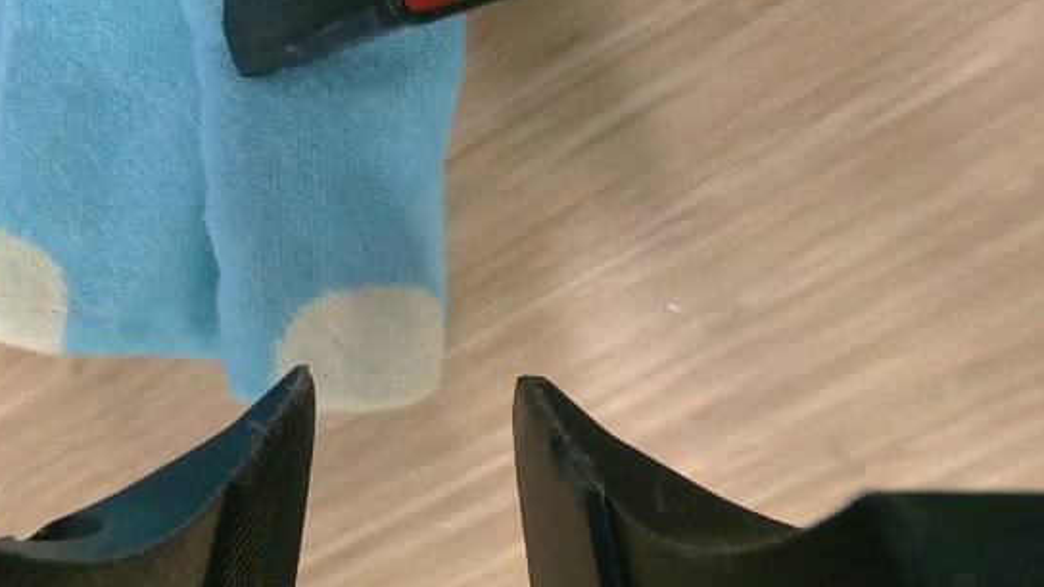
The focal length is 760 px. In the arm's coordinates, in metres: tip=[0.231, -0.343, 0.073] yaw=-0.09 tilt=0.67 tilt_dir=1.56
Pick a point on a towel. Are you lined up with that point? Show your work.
Towel: at (54, 162)
Going straight down, the gripper lands at: (430, 347)
Gap right in the picture ≈ -0.089 m
Gap up in the picture ≈ 0.044 m
Picture right, in the arm's axes = (cos(yaw), sin(yaw)) = (cos(-0.09), sin(-0.09)) = (0.996, -0.090)
Picture up, in the arm's axes = (-sin(yaw), cos(yaw)) = (0.090, 0.996)
Move = gap right × picture right + gap up × picture up = -0.089 × (0.996, -0.090) + 0.044 × (0.090, 0.996) = (-0.085, 0.052) m
Target = tip + move = (0.231, -0.343) + (-0.085, 0.052) = (0.146, -0.291) m
Length of the move = √((-0.085)² + 0.052²) = 0.100 m
Lined up (within 0.02 m)? 0.100 ≥ 0.02, so no
